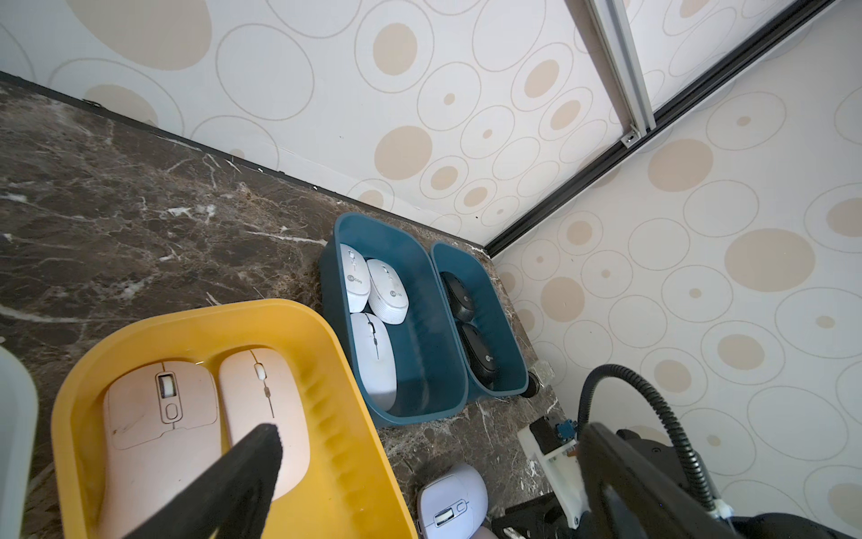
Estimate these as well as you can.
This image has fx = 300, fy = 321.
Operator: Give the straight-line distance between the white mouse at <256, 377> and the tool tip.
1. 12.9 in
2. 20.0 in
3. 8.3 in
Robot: 3
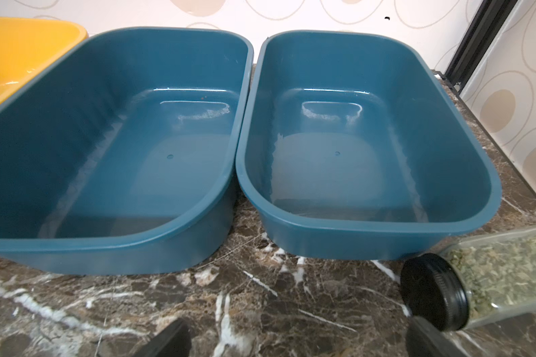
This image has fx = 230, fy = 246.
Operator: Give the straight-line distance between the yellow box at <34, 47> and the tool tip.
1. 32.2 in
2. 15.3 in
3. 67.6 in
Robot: 2
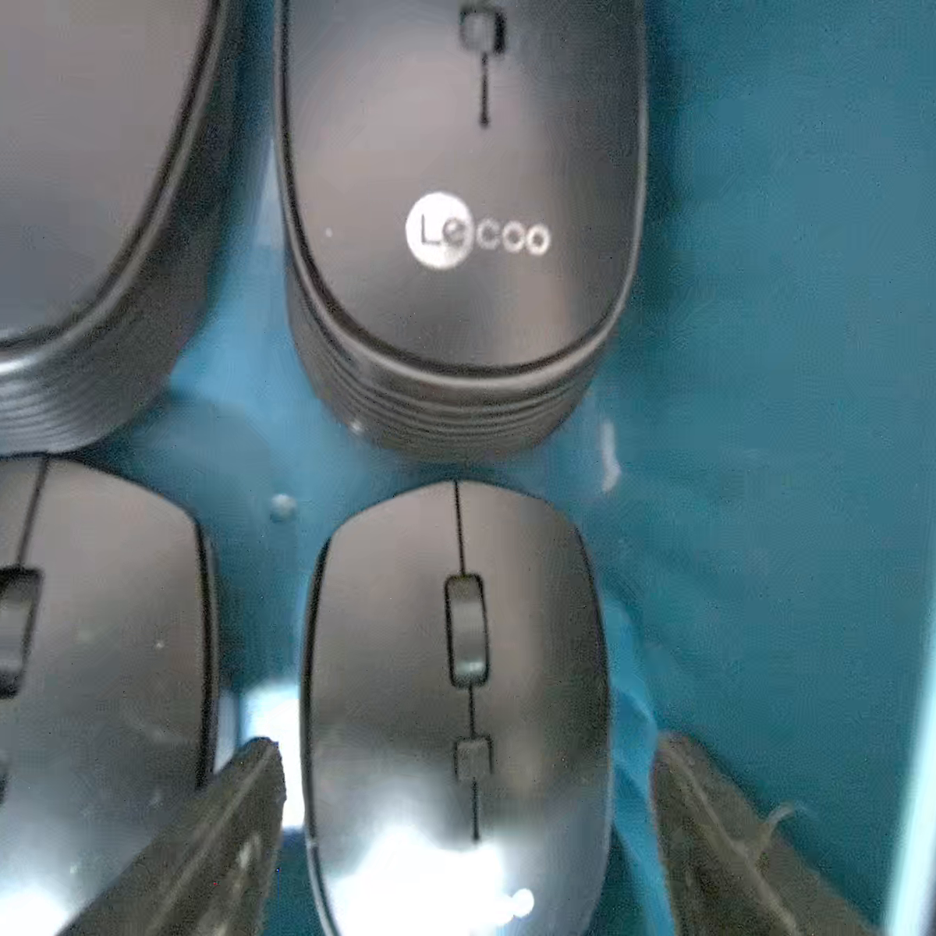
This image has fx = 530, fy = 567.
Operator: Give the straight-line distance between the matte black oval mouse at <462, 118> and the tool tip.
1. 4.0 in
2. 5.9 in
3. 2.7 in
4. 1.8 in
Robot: 1
